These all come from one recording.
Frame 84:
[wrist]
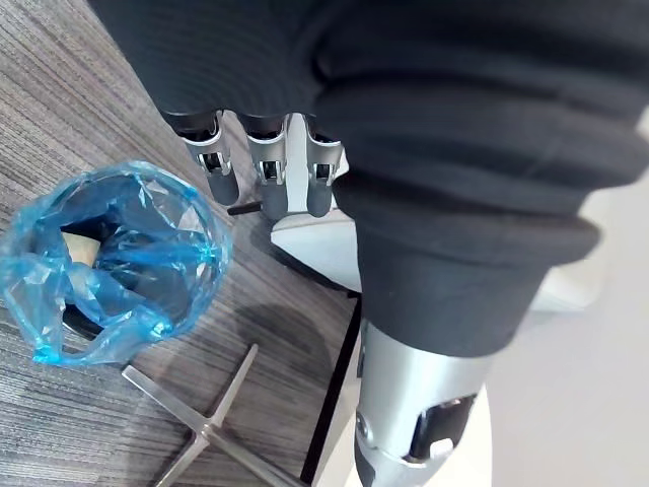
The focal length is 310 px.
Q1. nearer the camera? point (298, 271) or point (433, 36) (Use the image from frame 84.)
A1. point (433, 36)

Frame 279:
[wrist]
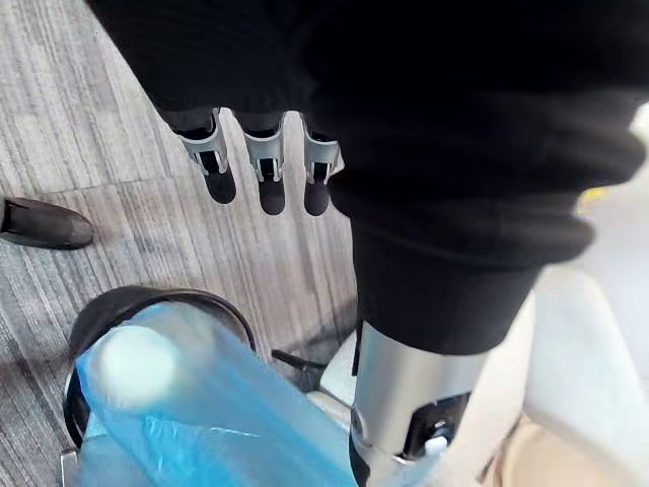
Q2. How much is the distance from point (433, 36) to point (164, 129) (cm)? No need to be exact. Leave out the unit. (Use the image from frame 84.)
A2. 76

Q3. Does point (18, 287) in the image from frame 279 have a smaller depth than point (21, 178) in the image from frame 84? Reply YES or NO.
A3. YES

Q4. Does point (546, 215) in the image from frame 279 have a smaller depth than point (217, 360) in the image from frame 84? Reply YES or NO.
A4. YES

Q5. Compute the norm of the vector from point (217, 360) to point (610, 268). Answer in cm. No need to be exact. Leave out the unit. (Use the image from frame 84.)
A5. 97

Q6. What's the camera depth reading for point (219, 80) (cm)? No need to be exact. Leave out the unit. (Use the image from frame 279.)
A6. 7

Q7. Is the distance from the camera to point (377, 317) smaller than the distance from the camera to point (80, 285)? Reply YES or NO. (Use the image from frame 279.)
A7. YES

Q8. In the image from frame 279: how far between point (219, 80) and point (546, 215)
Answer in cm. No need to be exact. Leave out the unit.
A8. 7

